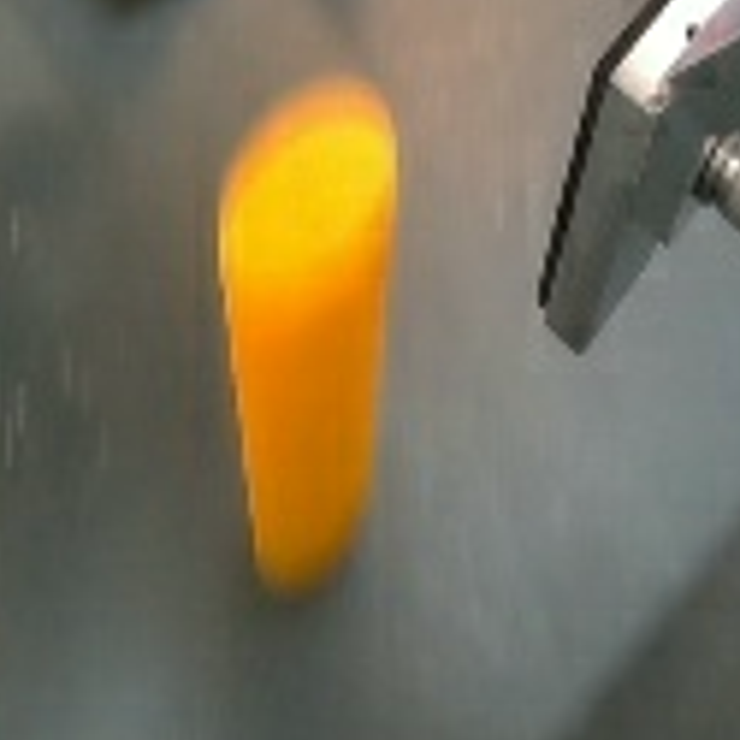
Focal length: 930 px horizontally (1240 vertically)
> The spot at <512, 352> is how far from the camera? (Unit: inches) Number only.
10.0
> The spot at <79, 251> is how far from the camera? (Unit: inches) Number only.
10.2
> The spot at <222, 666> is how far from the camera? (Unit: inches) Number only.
8.7
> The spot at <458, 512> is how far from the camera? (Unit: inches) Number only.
9.3
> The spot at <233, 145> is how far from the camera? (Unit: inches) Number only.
10.8
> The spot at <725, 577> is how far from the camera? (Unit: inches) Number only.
8.6
